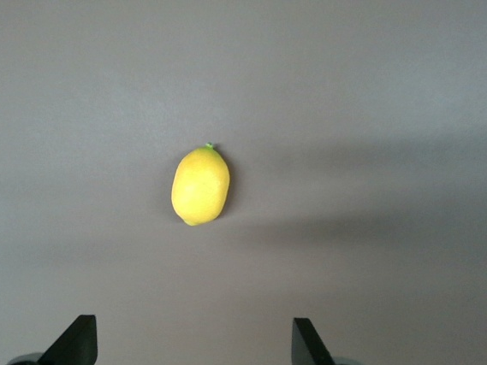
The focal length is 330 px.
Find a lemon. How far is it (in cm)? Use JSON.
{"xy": [200, 185], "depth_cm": 35.2}
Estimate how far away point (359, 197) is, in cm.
38.7
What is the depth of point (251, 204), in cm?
40.4
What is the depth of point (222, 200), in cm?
36.8
